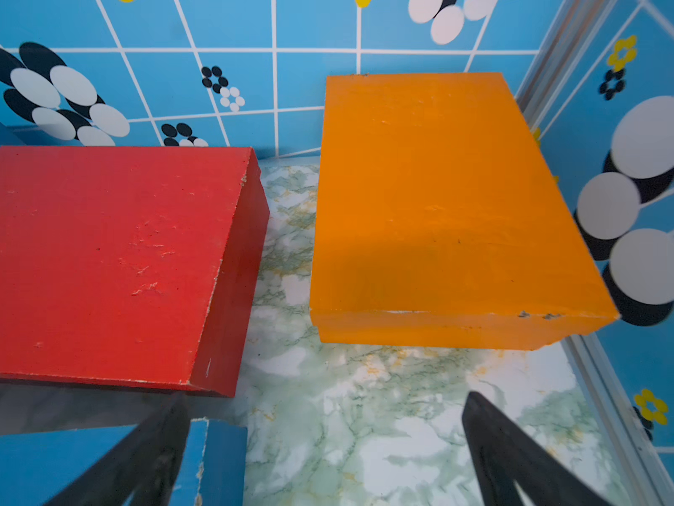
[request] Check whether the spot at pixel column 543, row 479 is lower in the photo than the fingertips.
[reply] Yes.
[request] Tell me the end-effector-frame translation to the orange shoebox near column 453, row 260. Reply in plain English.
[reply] The TCP reaches the orange shoebox near column 453, row 260 after a tool-frame translation of 4.7 inches to the right, 1.4 inches down and 6.4 inches forward.
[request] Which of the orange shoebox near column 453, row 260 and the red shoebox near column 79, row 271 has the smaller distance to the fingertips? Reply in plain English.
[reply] Checking the orange shoebox near column 453, row 260 against the red shoebox near column 79, row 271, the one nearer my gripper is the orange shoebox.
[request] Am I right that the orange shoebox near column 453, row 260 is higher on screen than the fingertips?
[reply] Yes.
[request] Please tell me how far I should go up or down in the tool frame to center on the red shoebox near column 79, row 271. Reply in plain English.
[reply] The up/down move of the end effector in its own frame that lines it up with the red shoebox near column 79, row 271 is 1.9 inches down.
